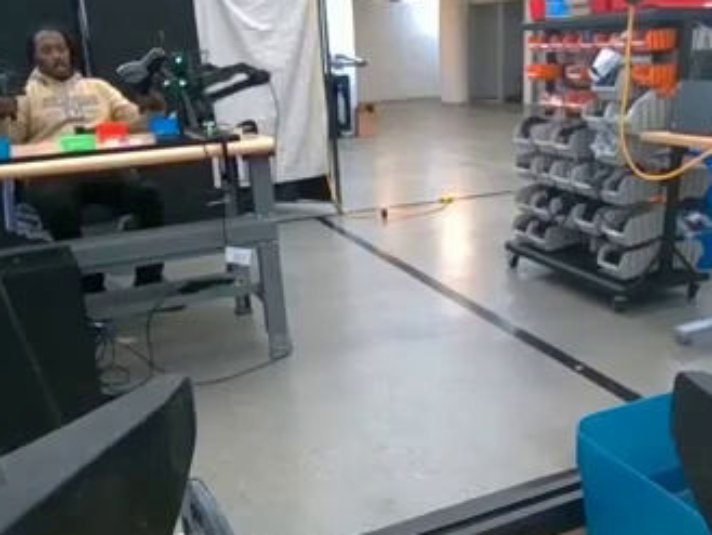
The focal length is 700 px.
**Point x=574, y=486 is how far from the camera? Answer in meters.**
Approximately 0.40 m

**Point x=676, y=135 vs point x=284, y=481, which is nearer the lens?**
Point x=284, y=481

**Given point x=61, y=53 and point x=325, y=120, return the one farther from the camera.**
Point x=325, y=120

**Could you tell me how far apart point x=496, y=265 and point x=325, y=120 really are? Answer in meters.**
Approximately 1.29 m

